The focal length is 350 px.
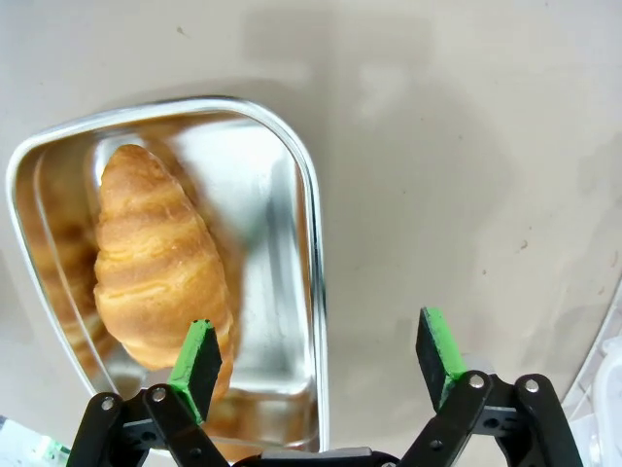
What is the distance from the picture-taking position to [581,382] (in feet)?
0.685

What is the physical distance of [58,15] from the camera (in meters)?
0.119

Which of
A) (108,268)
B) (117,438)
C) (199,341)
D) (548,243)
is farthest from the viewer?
(548,243)

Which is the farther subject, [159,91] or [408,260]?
[408,260]

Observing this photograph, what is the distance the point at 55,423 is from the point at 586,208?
0.510 meters

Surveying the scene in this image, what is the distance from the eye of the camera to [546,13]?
0.112m

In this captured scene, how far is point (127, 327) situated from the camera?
0.142 metres

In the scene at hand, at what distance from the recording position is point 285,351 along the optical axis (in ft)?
0.655

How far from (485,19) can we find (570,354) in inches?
8.78

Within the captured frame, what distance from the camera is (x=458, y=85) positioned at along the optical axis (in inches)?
5.22

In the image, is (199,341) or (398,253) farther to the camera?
(398,253)

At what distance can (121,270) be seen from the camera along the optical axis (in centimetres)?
13.6

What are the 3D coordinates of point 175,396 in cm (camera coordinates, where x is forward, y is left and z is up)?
(8.8, 3.8, -4.4)

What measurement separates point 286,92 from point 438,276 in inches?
4.55

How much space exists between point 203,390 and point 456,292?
135 mm

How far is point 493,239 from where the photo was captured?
0.163 m

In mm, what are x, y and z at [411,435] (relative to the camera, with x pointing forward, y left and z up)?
(236, -77, -149)

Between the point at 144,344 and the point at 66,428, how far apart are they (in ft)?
0.952

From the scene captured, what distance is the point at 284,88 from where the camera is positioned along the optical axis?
13.8 centimetres

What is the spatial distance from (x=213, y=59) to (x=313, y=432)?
209 mm

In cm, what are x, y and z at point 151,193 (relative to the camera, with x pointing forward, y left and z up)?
(13.4, 6.6, 2.0)

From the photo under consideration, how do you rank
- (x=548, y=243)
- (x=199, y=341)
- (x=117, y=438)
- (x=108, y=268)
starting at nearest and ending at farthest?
1. (x=117, y=438)
2. (x=199, y=341)
3. (x=108, y=268)
4. (x=548, y=243)
